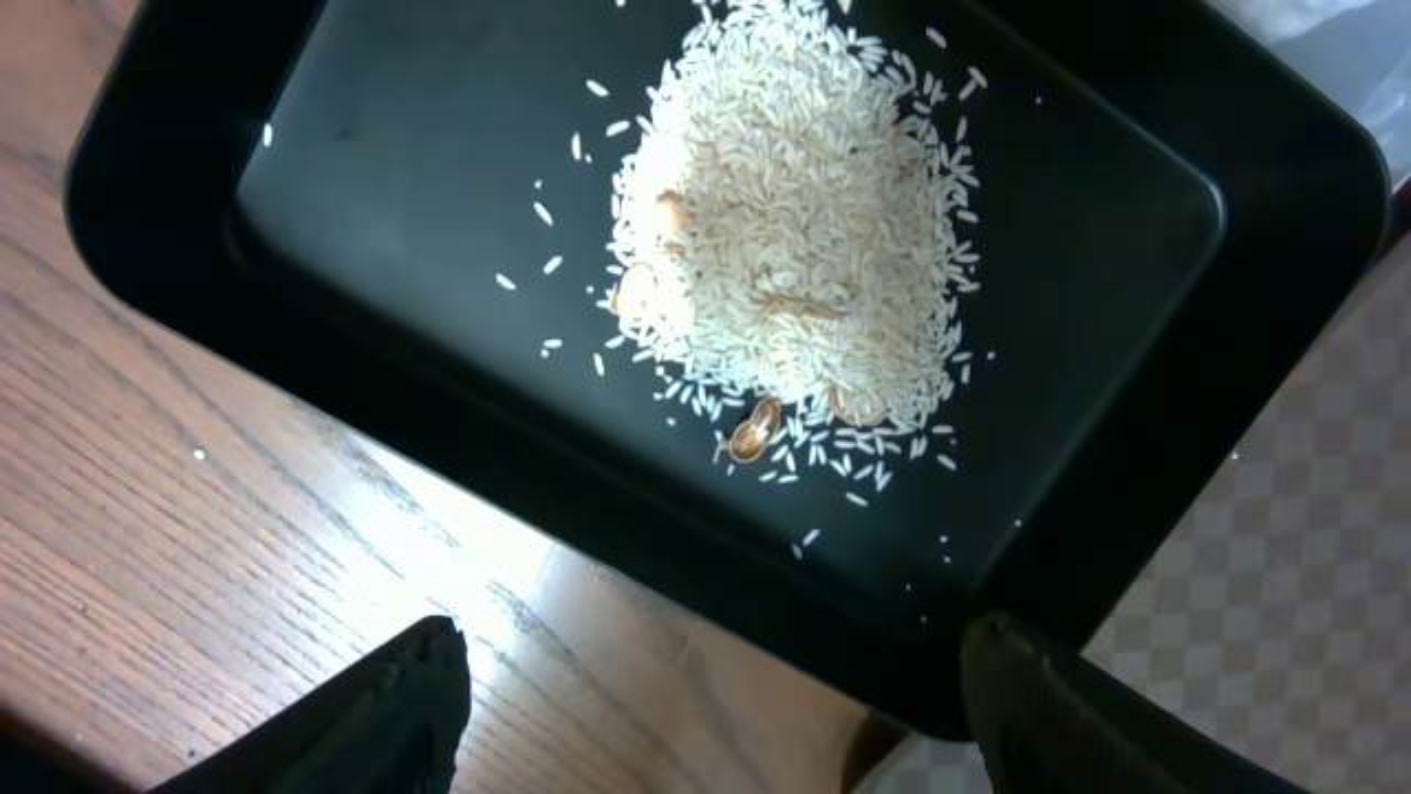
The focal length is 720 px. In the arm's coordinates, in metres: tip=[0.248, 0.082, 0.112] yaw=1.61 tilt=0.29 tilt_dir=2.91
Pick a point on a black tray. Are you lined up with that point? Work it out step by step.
Black tray: pixel (1182, 195)
Spot straight below the gripper: (676, 441)
Error right in the image ~ 0.149 m
Error up in the image ~ 0.073 m
Image right, in the arm's axes = (cos(yaw), sin(yaw)) = (cos(1.61), sin(1.61)) = (-0.039, 0.999)
Image up, in the arm's axes = (-sin(yaw), cos(yaw)) = (-0.999, -0.039)
Move = error right * image right + error up * image up = 0.149 * (-0.039, 0.999) + 0.073 * (-0.999, -0.039) = (-0.079, 0.146) m
Goal = tip + move = (0.248, 0.082) + (-0.079, 0.146) = (0.169, 0.228) m
Length of the move = sqrt((-0.079)**2 + 0.146**2) = 0.166 m
Lined up (within 0.02 m)? 0.166 >= 0.02, so no
